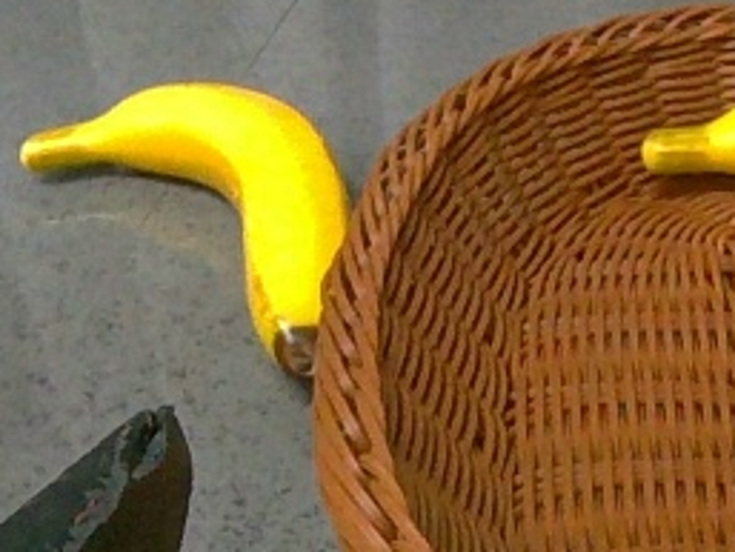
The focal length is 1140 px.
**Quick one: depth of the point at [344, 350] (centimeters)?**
about 26.5 centimeters

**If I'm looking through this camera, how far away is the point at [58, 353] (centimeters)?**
about 37.7 centimeters

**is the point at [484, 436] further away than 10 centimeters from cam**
yes

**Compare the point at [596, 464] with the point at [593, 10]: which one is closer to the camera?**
the point at [596, 464]

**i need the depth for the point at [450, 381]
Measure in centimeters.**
about 30.8 centimeters

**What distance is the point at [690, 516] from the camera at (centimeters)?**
about 28.5 centimeters

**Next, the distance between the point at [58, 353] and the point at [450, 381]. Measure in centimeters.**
about 13.7 centimeters

